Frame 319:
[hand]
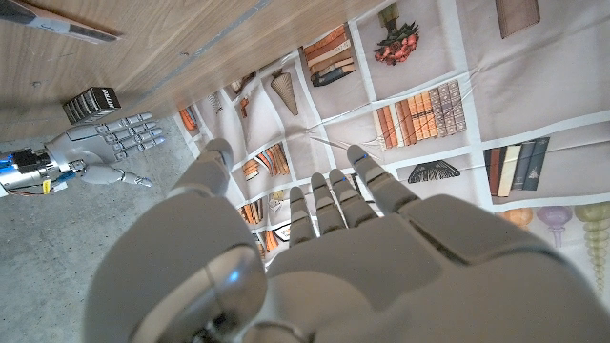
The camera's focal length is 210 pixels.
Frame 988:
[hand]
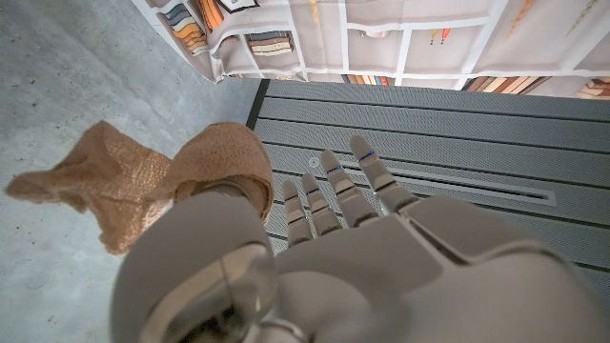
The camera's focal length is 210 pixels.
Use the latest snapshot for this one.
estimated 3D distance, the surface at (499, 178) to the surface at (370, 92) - 95 cm
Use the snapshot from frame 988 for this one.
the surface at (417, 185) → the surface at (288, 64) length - 102 cm
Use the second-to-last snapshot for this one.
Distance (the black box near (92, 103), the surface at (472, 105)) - 81 cm
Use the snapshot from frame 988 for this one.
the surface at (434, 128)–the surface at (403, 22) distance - 108 cm
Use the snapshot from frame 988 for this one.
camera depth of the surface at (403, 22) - 55 cm
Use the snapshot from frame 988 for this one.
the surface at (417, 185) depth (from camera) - 130 cm
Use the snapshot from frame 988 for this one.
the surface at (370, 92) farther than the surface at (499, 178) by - 40 cm
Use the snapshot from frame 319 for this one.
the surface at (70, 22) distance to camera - 25 cm
